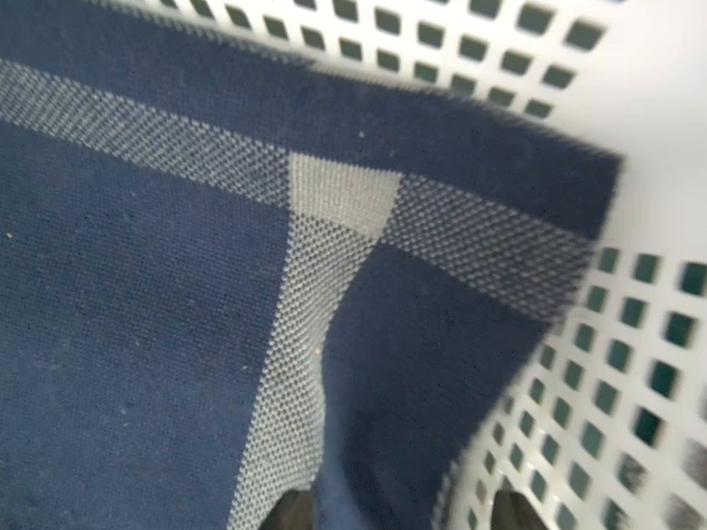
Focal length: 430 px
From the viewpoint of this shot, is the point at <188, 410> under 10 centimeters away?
No
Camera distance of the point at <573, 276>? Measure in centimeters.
11.6
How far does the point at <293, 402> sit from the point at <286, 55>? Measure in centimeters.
9.5
